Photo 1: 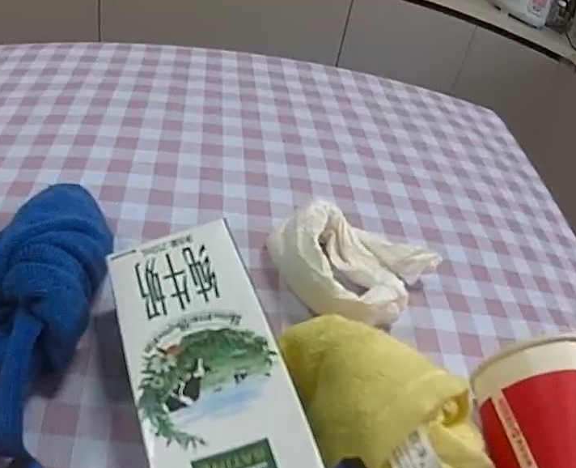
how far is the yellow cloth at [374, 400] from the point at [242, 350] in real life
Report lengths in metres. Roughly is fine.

0.05

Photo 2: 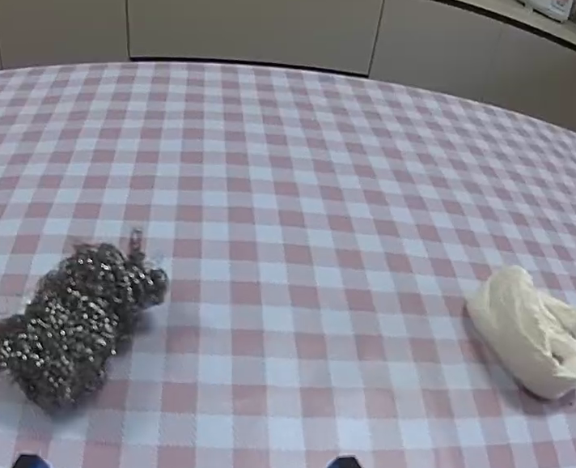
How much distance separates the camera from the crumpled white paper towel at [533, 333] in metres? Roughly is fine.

0.21

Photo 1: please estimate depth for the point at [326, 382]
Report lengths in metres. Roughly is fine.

0.17

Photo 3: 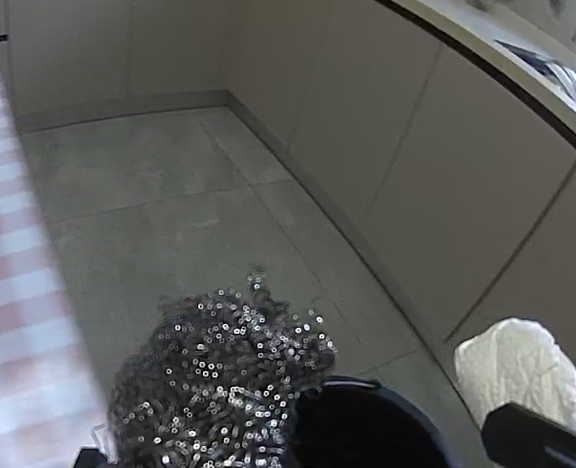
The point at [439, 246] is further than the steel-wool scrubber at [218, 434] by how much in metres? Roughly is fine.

1.20

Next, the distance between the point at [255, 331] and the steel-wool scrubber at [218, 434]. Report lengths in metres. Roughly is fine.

0.03

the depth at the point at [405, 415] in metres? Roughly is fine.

0.44

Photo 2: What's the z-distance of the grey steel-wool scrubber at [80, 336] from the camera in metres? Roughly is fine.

0.17

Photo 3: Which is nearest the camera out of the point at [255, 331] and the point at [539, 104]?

point at [255, 331]

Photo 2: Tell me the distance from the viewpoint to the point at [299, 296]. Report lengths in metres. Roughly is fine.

0.24

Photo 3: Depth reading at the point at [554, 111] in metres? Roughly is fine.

0.91

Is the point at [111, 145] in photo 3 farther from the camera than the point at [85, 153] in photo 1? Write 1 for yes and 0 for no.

1

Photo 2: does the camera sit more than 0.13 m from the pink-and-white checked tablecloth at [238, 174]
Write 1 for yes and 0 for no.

1

